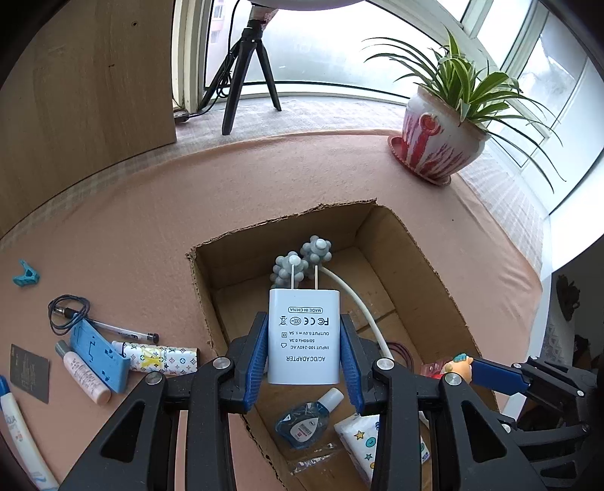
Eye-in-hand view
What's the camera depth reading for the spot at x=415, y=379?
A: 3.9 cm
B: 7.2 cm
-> B
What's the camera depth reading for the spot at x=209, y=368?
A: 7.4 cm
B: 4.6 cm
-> A
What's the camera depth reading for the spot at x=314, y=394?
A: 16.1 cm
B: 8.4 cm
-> A
